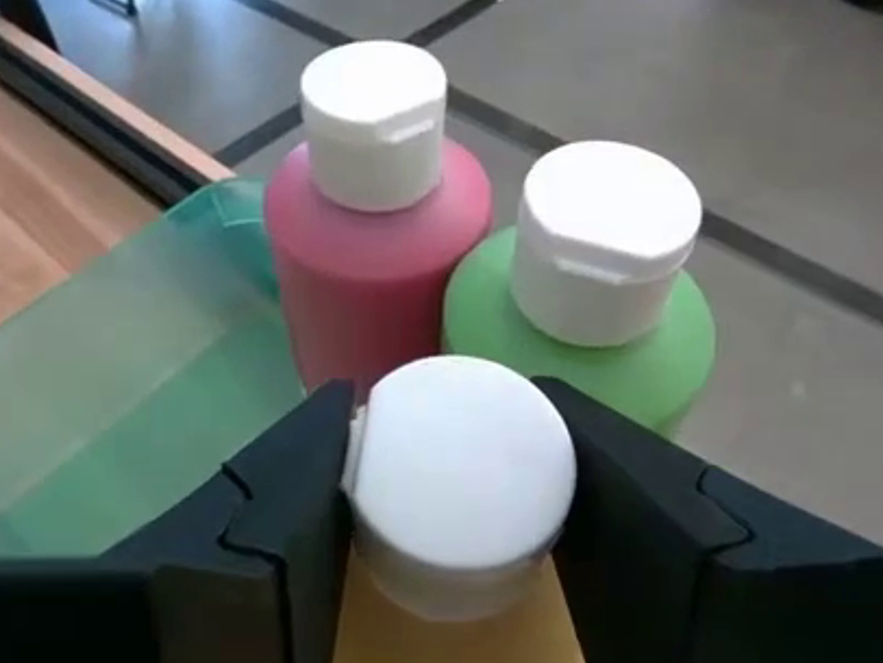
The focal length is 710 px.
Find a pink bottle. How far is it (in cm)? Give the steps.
Location: (377, 201)
Edges: (270, 236), (490, 193)
Size in the image = √((490 - 270)² + (236 - 193)²) = 224 px
Actual size ≈ 4.6 cm
Depth = focal length × actual size / size in the image = 710 × 4.6 / 224 = 14.6 cm
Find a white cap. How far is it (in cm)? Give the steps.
Location: (372, 81)
Edges: (374, 42), (374, 209)
Size in the image = 209 - 42 = 167 px
Actual size ≈ 3.2 cm
Depth = focal length × actual size / size in the image = 710 × 3.2 / 167 = 13.6 cm
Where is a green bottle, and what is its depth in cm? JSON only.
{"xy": [575, 298], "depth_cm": 10.8}
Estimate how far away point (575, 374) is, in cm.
11.7
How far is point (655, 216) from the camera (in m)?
0.105
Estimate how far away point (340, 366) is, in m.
0.163
